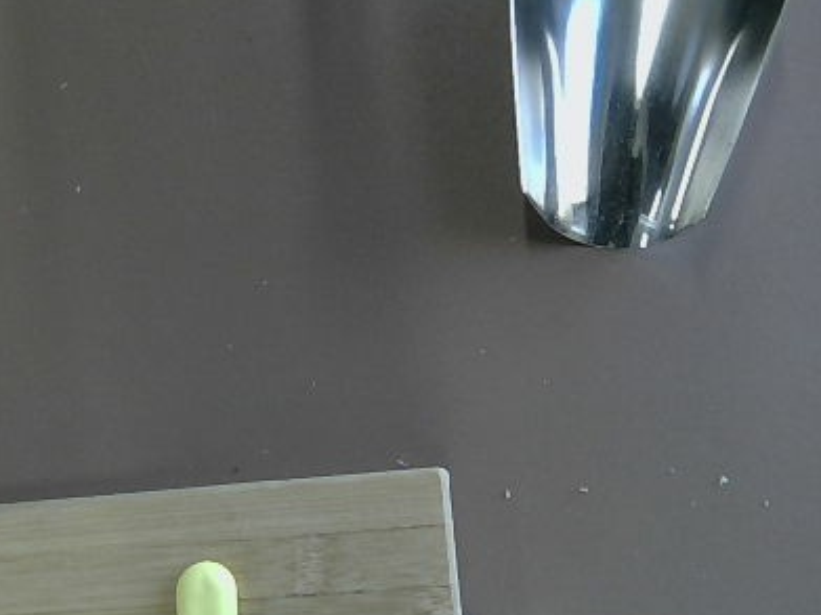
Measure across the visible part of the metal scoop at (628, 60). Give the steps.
True size ~ 8.9 cm
Edges: (511, 60), (767, 60)
Size in the image = 767 - 511 = 256 px
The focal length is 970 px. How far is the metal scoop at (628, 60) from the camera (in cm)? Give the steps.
Distance from the camera = focal length * true size / size in the image = 970 * 8.9 / 256 = 33.7 cm
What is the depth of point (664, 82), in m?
0.343
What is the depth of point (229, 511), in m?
0.364
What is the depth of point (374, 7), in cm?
38.1
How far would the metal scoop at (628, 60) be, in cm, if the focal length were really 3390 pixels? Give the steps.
Distance from the camera = focal length * true size / size in the image = 3390 * 8.9 / 256 = 117.9 cm
